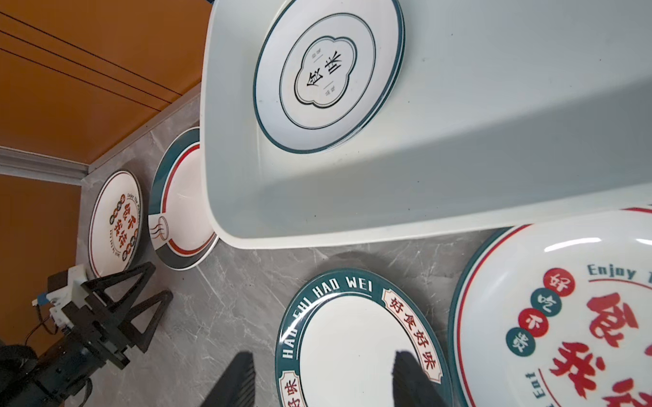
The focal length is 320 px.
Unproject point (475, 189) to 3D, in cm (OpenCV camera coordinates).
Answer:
(12.6, -1.2, 27.4)

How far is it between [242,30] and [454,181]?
31.4 centimetres

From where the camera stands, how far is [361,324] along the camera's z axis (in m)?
0.320

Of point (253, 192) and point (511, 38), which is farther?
point (253, 192)

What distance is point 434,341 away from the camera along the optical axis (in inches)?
10.61

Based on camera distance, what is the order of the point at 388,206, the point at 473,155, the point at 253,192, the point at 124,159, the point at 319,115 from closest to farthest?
the point at 473,155
the point at 388,206
the point at 319,115
the point at 253,192
the point at 124,159

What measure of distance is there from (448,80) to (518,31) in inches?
2.49

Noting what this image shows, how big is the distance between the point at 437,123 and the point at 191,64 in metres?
0.436

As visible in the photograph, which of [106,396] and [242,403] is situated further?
[106,396]

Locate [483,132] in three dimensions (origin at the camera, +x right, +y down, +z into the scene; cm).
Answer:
(13.4, -5.7, 27.4)

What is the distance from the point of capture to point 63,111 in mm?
598

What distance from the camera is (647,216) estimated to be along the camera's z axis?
0.206 meters

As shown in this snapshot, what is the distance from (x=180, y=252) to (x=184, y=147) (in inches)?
6.09

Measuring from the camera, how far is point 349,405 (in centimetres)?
31.8

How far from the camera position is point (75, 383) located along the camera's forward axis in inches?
14.98

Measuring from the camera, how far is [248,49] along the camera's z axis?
41.4cm

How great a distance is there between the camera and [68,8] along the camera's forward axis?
0.407m
